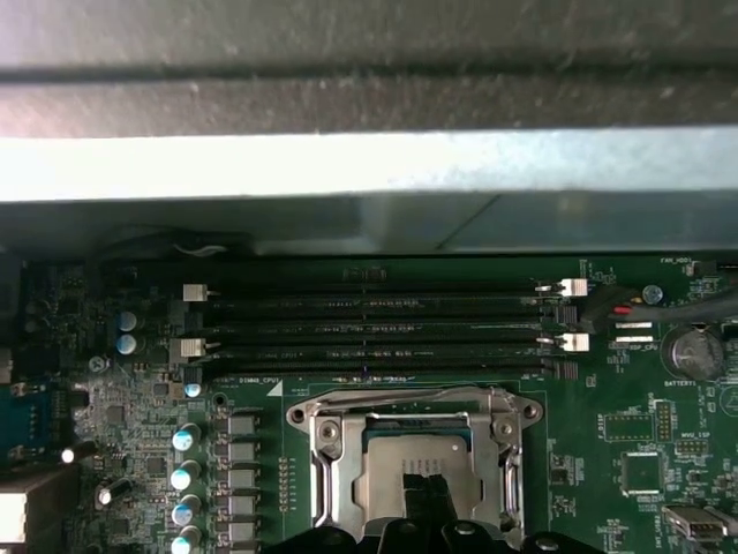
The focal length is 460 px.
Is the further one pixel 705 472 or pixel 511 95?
pixel 705 472

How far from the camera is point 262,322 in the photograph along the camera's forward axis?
0.185 metres

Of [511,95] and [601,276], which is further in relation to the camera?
[601,276]

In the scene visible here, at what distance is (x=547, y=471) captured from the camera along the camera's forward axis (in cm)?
18.3

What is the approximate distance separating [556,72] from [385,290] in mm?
149

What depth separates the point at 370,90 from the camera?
0.038 meters

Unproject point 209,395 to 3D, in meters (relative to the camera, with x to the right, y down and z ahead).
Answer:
(-0.065, 0.046, 0.185)

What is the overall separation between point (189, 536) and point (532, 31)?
0.664ft

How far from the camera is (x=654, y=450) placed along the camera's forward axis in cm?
18.4

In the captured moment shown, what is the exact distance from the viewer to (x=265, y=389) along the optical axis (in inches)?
7.28

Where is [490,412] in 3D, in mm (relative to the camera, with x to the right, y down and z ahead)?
(48, 51, 180)

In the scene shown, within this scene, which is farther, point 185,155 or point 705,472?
point 705,472

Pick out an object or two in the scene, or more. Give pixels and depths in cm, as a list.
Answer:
- cpu cover [334,461]: 17.9 cm

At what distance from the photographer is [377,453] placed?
17.6cm

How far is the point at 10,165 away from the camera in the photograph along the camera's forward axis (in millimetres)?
39

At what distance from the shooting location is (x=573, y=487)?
0.183 m

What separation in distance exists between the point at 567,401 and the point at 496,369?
33 millimetres

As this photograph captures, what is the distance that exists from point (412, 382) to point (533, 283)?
0.063m
